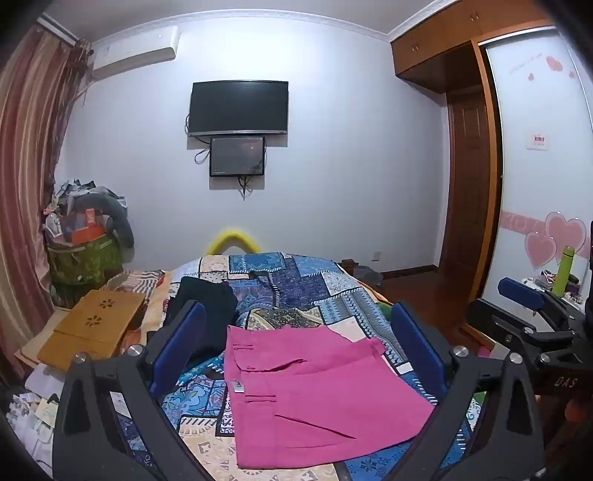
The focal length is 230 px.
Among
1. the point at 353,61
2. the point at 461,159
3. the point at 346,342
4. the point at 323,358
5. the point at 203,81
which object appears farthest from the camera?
the point at 461,159

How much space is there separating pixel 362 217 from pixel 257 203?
920 millimetres

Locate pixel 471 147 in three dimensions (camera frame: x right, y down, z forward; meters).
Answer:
(1.726, -0.917, 1.623)

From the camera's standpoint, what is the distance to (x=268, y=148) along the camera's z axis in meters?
1.629

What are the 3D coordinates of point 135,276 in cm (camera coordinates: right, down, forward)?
(-88.2, 19.8, 101.1)

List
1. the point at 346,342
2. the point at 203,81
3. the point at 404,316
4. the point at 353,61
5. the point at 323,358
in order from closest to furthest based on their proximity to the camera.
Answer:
the point at 404,316, the point at 323,358, the point at 346,342, the point at 203,81, the point at 353,61

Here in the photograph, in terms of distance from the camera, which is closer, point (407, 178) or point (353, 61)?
point (353, 61)

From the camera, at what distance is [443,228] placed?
7.123ft

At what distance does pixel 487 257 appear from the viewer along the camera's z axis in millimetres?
1048

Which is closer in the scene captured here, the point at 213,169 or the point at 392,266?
the point at 213,169

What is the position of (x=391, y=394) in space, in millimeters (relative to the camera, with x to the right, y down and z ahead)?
(166, 273, 311)

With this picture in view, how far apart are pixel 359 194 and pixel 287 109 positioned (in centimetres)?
93.6

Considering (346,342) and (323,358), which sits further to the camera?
(346,342)

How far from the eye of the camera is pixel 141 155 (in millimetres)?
1402

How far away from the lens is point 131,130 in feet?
4.333

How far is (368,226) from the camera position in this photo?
6.560ft

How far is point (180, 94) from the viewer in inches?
53.04

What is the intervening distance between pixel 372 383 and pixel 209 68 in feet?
6.835

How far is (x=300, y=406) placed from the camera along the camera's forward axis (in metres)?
0.272

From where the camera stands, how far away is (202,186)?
5.232 feet

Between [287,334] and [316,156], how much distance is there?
4.866ft

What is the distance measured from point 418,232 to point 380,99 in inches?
55.16

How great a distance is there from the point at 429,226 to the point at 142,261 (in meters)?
2.822
